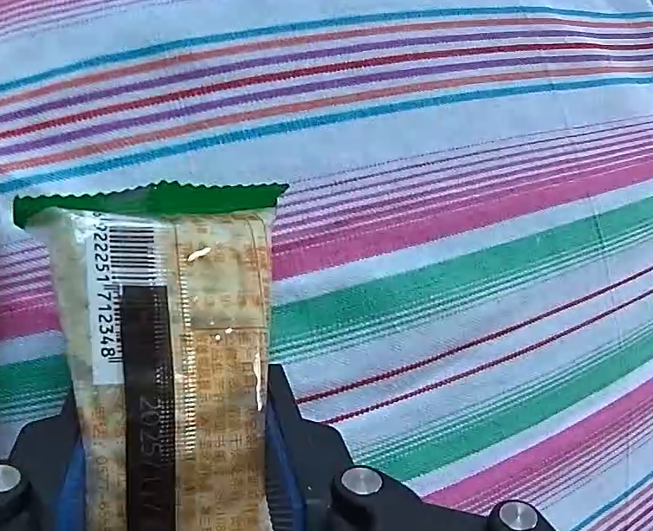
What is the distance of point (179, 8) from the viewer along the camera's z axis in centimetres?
14.0

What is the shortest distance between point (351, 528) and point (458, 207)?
105 mm

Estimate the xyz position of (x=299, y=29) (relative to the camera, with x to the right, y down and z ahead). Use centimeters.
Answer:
(-0.5, -7.0, 15.0)

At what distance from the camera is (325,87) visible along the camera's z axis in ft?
0.492

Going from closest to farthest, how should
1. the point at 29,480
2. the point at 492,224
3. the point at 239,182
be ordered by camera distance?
the point at 29,480 → the point at 239,182 → the point at 492,224

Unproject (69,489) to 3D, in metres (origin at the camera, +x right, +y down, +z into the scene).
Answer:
(-0.040, 0.038, 0.075)

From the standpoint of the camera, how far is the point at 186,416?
0.097 meters

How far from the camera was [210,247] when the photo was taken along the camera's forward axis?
4.10 inches

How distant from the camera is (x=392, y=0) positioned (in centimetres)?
16.1

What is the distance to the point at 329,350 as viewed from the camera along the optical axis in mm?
141

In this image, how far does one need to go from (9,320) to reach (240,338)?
6.4 centimetres

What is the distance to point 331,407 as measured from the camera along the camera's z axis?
0.458ft

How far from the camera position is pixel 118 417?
3.59 inches

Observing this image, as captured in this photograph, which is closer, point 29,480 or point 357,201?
point 29,480

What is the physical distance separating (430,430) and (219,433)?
72 mm

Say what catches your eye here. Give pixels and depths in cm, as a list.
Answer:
- cracker pack [174,377]: 9.7 cm

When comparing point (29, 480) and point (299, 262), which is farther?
point (299, 262)

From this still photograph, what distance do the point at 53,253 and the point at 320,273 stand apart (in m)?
0.071
